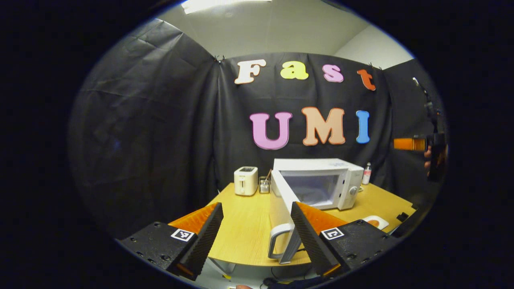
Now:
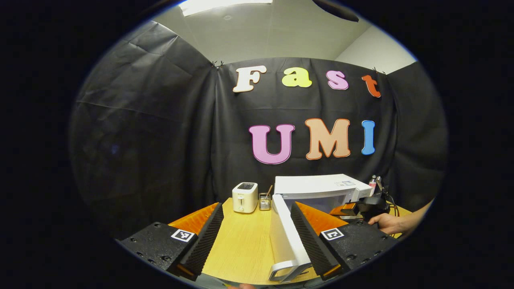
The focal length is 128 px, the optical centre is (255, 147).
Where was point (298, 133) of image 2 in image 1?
[295, 121]
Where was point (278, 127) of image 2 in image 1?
[276, 115]
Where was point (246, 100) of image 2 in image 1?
[247, 91]
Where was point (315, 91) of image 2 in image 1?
[311, 83]
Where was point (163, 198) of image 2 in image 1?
[169, 180]
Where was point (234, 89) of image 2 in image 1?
[236, 81]
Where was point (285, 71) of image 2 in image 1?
[283, 65]
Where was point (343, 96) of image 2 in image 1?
[339, 87]
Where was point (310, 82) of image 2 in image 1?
[306, 75]
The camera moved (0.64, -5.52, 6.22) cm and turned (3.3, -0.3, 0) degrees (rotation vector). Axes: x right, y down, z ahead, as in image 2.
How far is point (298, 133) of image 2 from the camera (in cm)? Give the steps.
In image 1: (295, 121)
Lens distortion: small
Without the rotation = (295, 121) rotated by (-3.3, 0.3, 0) degrees = (295, 129)
Disparity in y = 129 − 133 = -4 px, too small to triangulate
Depth by eye ≈ 79.3 cm
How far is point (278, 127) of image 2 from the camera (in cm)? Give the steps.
In image 1: (276, 115)
Lens distortion: too large to triangulate
Depth by eye ≈ 82.5 cm
